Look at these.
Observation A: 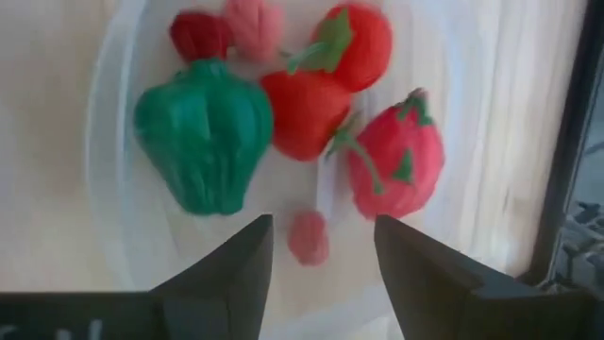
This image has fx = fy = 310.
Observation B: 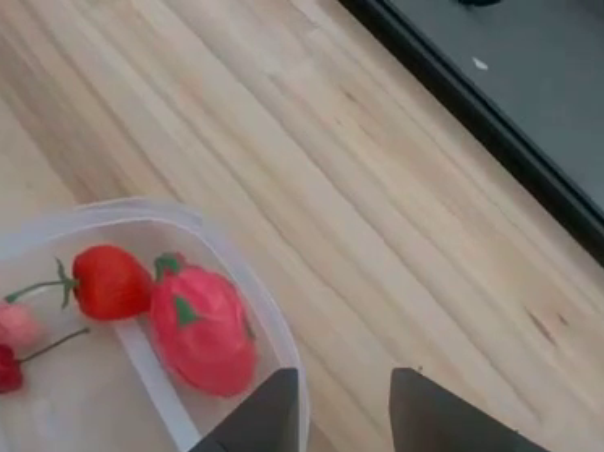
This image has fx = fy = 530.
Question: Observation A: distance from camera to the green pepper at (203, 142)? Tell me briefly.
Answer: It's 10.3 centimetres away.

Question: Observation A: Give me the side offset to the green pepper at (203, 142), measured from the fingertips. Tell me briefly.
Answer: It's 4.3 centimetres to the left.

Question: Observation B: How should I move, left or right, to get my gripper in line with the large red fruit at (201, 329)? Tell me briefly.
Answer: From what I can see, left.

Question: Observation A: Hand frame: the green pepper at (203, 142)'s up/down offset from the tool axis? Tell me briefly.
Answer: 2.9 centimetres up relative to the gripper axis.

